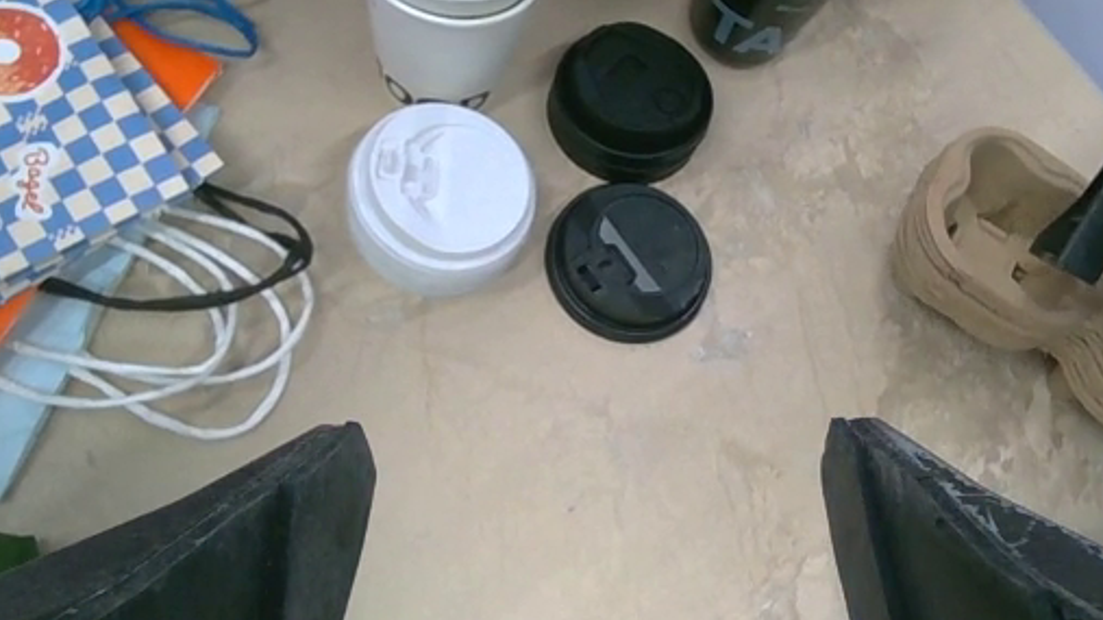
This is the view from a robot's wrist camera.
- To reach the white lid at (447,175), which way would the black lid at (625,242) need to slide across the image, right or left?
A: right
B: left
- B
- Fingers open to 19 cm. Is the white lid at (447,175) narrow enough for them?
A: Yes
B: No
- A
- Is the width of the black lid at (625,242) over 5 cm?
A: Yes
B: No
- A
